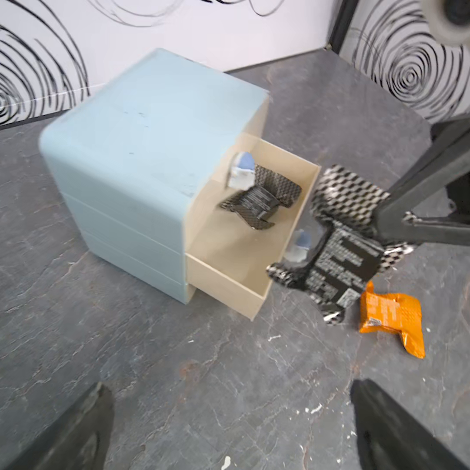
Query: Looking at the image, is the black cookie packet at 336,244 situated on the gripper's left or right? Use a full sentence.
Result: In the photo, the black cookie packet at 336,244 is found to the right of the gripper.
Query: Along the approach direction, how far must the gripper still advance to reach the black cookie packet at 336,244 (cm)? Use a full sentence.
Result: The approach depth from the fingertips to the black cookie packet at 336,244 is about 8.4 centimetres.
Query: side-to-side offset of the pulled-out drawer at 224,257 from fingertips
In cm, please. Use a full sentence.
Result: The lateral move that lines the hand up with the pulled-out drawer at 224,257 is 0.7 centimetres to the left.
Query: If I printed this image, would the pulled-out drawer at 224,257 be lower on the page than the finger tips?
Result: No.
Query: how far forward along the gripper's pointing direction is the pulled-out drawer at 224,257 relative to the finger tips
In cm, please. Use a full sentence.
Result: Depth-wise, along the approach, the pulled-out drawer at 224,257 lies in front of the fingers by 19.2 centimetres.
